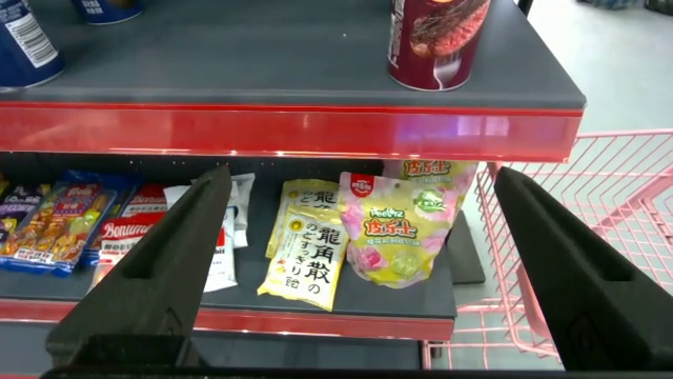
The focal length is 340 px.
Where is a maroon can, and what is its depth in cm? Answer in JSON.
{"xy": [435, 27], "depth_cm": 22.3}
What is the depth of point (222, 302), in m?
0.583
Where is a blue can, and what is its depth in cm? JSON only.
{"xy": [32, 59], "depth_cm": 26.9}
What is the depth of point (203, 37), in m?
0.334
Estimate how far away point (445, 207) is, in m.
0.487
